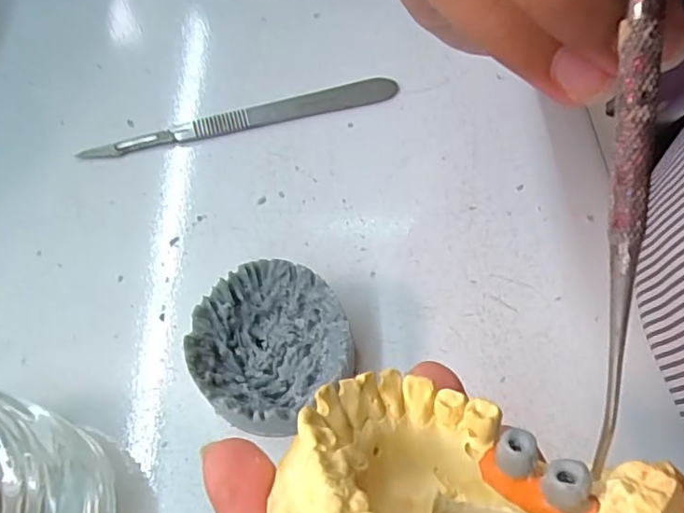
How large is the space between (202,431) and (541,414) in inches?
4.43

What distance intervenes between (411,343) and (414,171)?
0.250 feet

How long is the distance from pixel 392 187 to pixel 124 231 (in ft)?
0.358

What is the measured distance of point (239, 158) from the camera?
23.8 centimetres

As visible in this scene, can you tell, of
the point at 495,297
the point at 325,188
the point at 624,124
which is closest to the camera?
the point at 624,124

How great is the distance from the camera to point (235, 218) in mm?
224

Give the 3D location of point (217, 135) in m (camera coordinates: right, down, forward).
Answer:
(-0.054, -0.052, 0.242)

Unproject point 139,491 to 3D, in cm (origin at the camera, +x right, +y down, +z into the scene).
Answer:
(-6.4, 7.4, 17.7)

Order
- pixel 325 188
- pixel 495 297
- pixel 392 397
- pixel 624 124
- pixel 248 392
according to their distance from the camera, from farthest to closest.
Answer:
pixel 325 188
pixel 495 297
pixel 248 392
pixel 392 397
pixel 624 124

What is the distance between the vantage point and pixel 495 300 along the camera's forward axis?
0.205 metres

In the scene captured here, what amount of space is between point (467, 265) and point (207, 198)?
4.21 inches

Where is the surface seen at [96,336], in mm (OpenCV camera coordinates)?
(-89, 29, 202)

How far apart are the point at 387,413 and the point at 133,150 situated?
17.9 centimetres

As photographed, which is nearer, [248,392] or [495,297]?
[248,392]

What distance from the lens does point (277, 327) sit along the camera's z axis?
0.625 feet

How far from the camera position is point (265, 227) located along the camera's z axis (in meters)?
0.222

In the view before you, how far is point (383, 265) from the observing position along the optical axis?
213 millimetres

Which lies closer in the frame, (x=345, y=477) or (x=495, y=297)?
(x=345, y=477)

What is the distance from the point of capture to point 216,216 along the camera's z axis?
0.736 feet

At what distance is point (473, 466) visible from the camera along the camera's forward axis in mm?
106

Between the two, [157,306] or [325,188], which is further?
[325,188]

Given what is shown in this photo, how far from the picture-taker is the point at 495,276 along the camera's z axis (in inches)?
8.26

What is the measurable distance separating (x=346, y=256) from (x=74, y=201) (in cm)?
11.5
